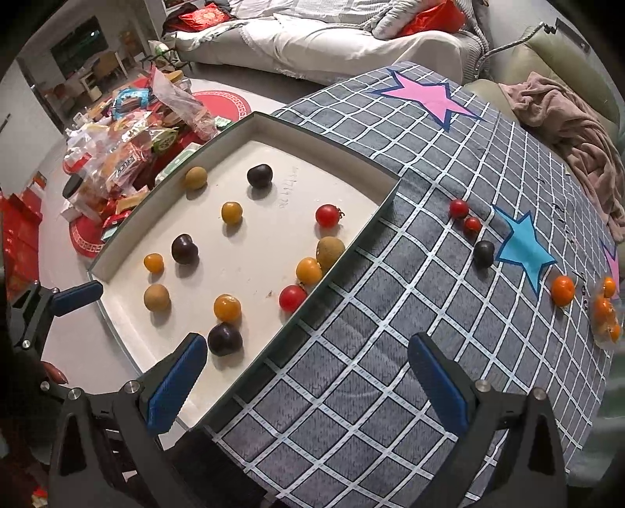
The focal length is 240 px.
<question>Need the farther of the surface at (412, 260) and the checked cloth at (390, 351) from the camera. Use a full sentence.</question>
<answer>Between the surface at (412, 260) and the checked cloth at (390, 351), the greater distance from the camera belongs to the surface at (412, 260).</answer>
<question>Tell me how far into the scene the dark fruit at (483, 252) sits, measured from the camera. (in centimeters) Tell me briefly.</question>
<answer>The dark fruit at (483, 252) sits 19.3 cm from the camera.</answer>
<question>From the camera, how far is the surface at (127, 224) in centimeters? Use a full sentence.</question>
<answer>The picture puts the surface at (127, 224) at a depth of 21.0 cm.</answer>
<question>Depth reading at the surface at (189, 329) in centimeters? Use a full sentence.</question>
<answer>The surface at (189, 329) appears at a camera distance of 19.4 cm.</answer>
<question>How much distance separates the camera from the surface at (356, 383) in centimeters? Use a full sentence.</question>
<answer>Relative to the camera, the surface at (356, 383) sits at a depth of 17.6 cm.</answer>
